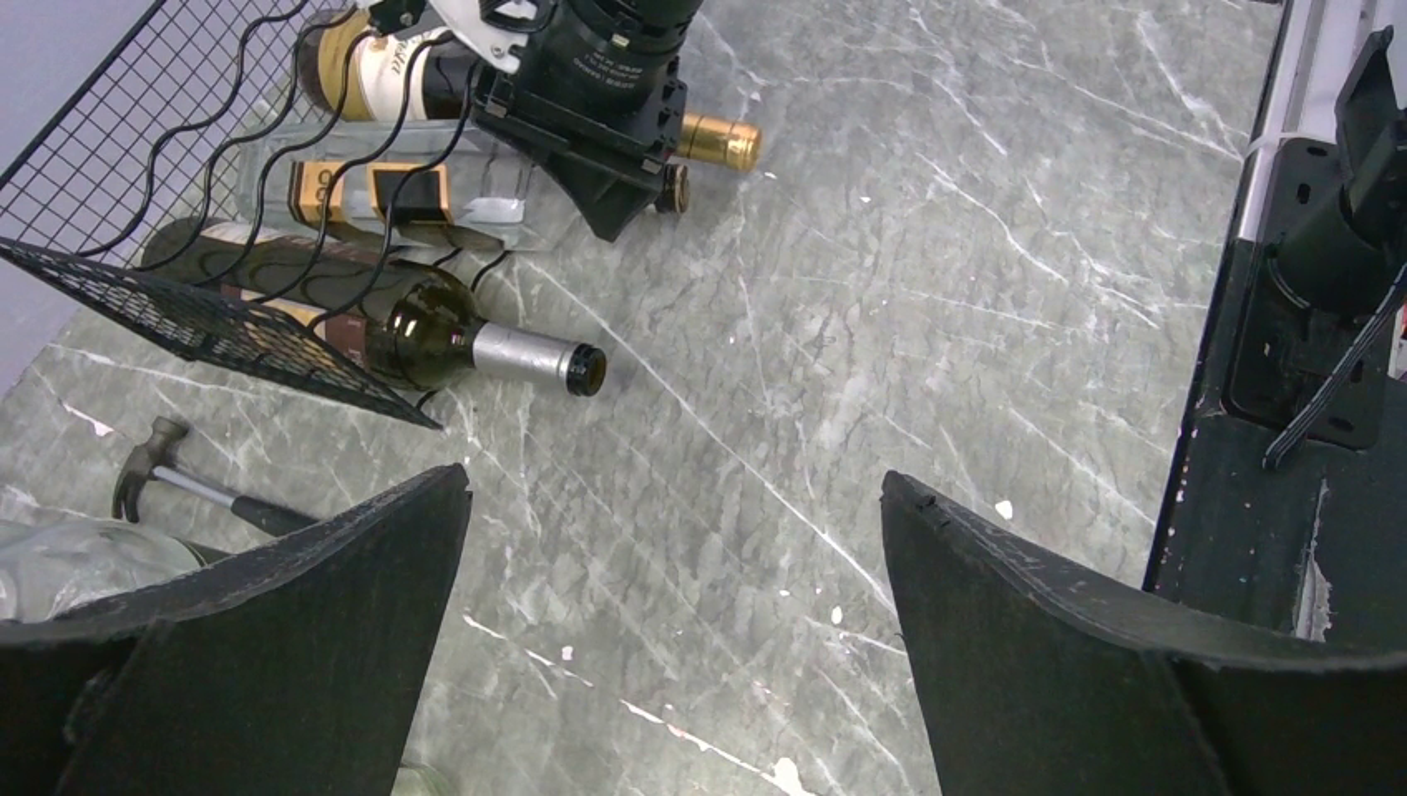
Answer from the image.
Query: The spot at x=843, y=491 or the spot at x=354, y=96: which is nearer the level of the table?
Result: It's the spot at x=843, y=491.
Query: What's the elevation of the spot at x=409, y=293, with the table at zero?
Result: Its height is 70 millimetres.
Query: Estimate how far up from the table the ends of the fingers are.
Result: The drop is 246 millimetres.
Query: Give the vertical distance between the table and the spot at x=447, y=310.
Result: Its height is 61 millimetres.
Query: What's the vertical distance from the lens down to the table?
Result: It's 388 millimetres up.
